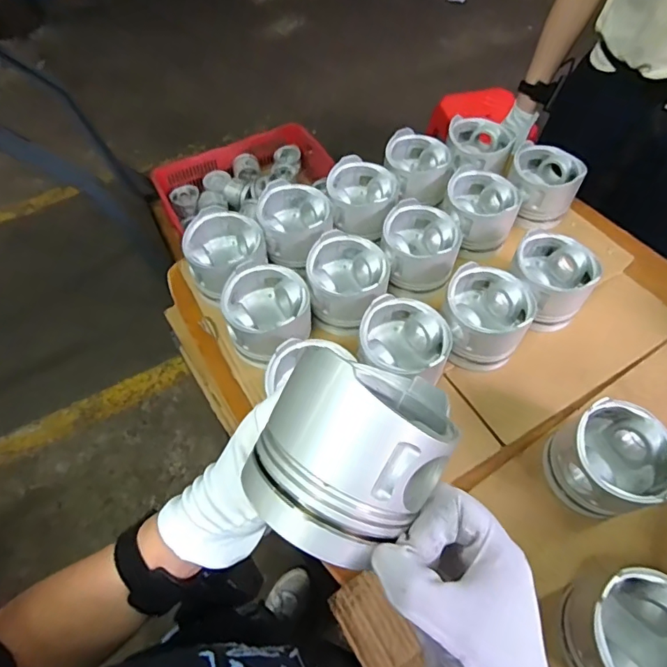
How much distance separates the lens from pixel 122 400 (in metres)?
1.58

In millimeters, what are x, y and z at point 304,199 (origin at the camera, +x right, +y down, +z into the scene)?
(-41, -190, 688)

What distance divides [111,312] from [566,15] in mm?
1630

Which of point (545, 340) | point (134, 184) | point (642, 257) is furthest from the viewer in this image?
point (134, 184)

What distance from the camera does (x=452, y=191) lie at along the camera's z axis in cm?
70.0

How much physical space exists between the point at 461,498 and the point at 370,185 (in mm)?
556

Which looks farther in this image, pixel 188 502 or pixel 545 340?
pixel 545 340

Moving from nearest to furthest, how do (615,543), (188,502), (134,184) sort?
(188,502) → (615,543) → (134,184)

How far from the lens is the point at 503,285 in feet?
1.96

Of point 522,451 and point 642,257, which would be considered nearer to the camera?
point 522,451

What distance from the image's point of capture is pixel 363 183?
739 millimetres

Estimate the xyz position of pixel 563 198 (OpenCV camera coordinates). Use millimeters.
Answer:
(335, -197, 709)

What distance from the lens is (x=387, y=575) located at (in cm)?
24.1

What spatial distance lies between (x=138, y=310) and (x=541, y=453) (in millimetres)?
1590

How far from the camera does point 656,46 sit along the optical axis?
29.47 inches

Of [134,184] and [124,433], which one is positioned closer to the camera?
[124,433]

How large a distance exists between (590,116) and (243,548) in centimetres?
97.0

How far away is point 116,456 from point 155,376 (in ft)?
0.93

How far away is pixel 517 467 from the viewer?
1.782 ft

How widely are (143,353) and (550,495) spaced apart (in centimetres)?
159.3

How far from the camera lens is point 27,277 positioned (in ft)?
5.79

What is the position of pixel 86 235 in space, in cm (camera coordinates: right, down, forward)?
(-92.9, -36.9, 183.3)

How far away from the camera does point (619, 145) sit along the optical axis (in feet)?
2.89
